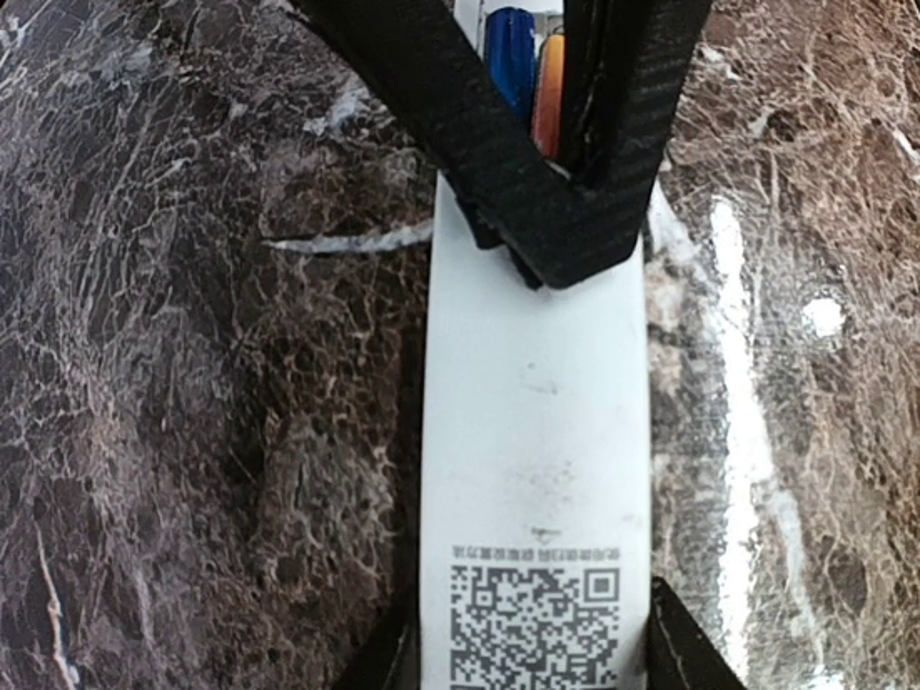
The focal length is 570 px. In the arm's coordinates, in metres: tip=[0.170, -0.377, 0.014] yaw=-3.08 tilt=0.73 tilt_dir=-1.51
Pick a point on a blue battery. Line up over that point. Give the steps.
Blue battery: pixel (510, 25)
Going straight down, the gripper lands at: (534, 603)
Offset right in the image ≈ -0.003 m
Offset up in the image ≈ 0.108 m
Image right, in the arm's axes = (cos(yaw), sin(yaw)) = (cos(-3.08), sin(-3.08)) = (-0.998, -0.062)
Image up, in the arm's axes = (-sin(yaw), cos(yaw)) = (0.062, -0.998)
Move = offset right × image right + offset up × image up = -0.003 × (-0.998, -0.062) + 0.108 × (0.062, -0.998) = (0.010, -0.108) m
Goal = tip + move = (0.170, -0.377) + (0.010, -0.108) = (0.180, -0.485) m
Length of the move = √(0.010² + (-0.108)²) = 0.108 m
Lined up already (within 0.02 m)? 0.108 ≥ 0.02, so no
